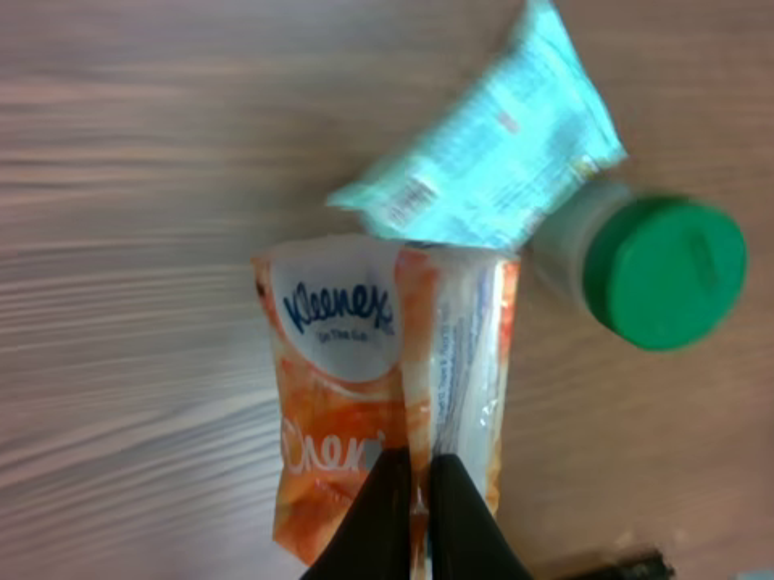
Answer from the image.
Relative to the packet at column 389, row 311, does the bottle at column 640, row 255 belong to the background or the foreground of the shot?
The background

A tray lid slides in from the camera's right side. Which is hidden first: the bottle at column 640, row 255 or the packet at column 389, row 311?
The bottle

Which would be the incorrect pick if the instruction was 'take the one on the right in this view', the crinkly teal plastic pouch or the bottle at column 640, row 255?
The crinkly teal plastic pouch

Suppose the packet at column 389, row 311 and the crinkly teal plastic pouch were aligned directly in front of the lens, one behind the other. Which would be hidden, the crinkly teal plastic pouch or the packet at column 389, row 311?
The crinkly teal plastic pouch

